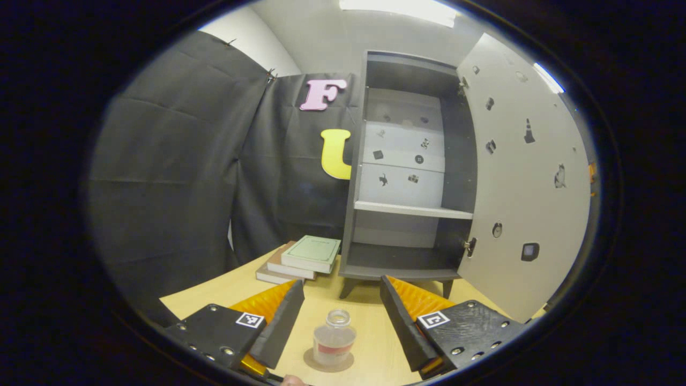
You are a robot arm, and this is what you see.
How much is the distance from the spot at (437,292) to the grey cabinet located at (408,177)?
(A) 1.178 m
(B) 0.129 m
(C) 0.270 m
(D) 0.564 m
(D) 0.564 m

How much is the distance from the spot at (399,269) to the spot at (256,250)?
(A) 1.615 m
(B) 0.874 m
(B) 0.874 m

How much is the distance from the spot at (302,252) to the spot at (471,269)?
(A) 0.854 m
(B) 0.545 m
(B) 0.545 m

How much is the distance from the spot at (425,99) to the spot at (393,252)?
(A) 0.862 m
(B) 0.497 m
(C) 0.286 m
(A) 0.862 m

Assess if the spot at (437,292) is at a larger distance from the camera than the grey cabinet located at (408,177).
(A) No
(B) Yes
(A) No

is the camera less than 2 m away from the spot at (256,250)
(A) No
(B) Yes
(B) Yes

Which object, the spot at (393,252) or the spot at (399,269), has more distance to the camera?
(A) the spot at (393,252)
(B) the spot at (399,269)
(A) the spot at (393,252)

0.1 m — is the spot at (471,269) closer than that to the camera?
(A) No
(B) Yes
(A) No

